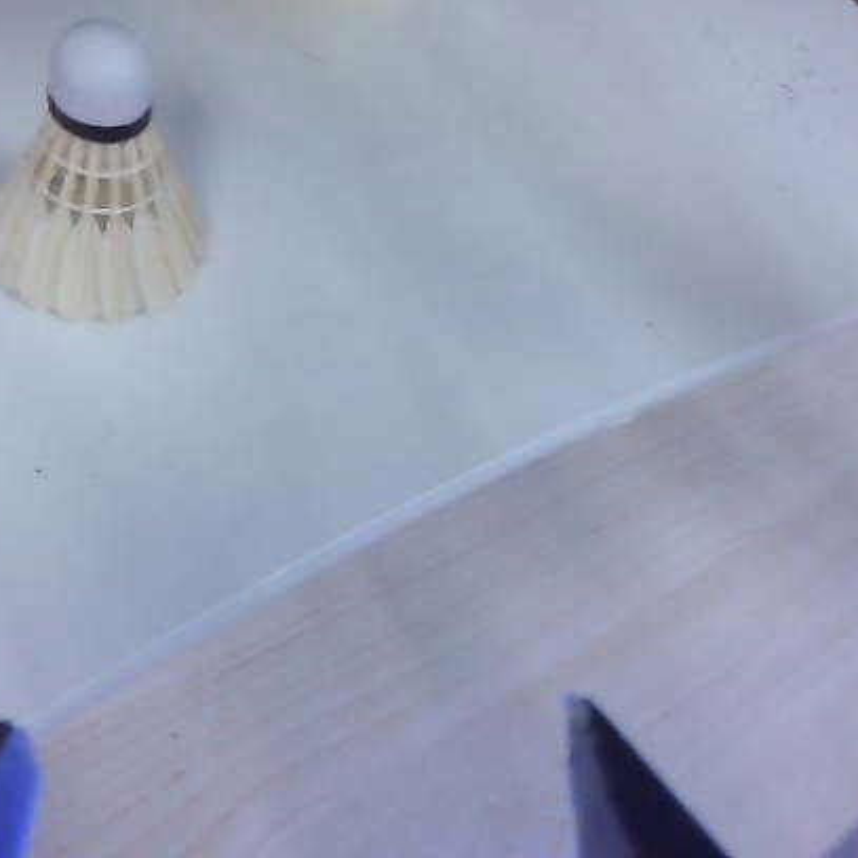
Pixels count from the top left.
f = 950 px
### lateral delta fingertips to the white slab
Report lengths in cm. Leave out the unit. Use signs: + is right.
+5.4

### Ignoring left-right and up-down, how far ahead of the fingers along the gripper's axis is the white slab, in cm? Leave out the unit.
28.2

